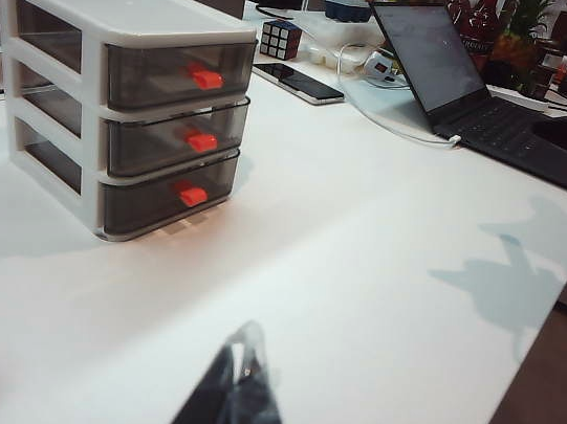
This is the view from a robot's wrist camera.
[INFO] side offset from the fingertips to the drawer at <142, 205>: Left by 10.2 centimeters.
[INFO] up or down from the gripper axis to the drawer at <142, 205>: Down.
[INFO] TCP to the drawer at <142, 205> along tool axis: 24.2 centimeters.
